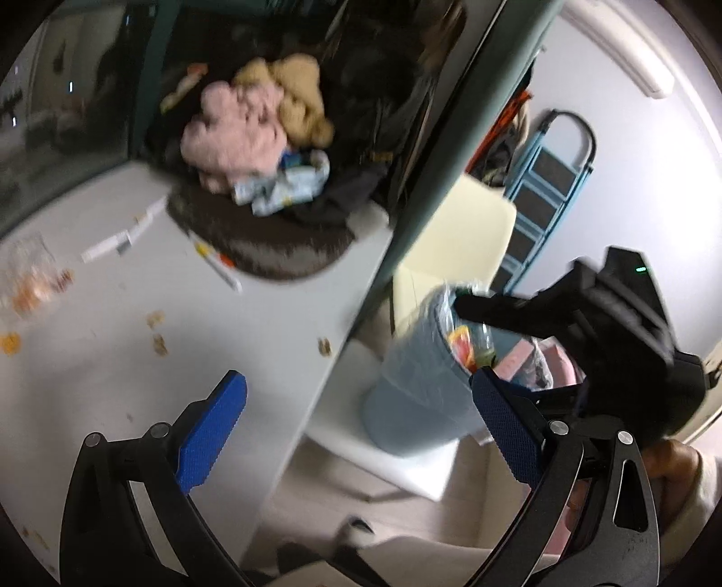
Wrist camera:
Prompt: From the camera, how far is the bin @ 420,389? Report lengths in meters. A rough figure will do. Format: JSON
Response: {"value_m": 0.38}

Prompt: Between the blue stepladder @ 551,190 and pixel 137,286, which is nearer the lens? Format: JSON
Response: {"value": "pixel 137,286"}

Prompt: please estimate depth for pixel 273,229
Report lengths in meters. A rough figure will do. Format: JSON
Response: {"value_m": 0.50}

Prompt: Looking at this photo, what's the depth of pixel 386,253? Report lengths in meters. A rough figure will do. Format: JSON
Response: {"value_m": 0.85}

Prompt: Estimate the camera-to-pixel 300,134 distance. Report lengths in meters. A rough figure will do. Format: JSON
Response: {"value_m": 0.54}

